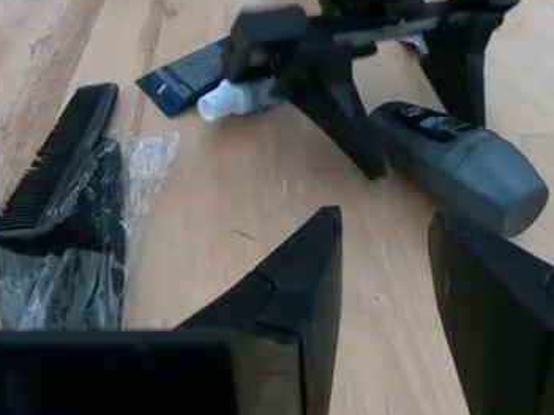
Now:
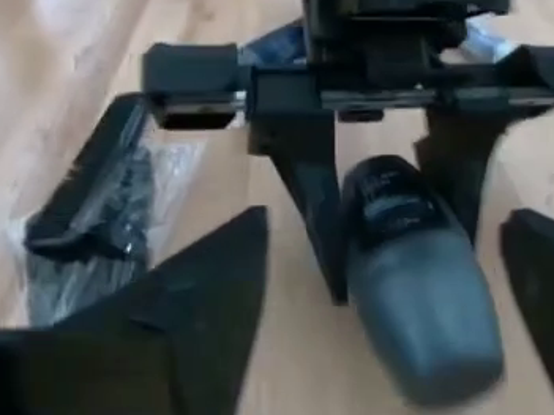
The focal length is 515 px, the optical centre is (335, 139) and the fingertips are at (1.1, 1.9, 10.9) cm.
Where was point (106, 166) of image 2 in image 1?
[77, 156]
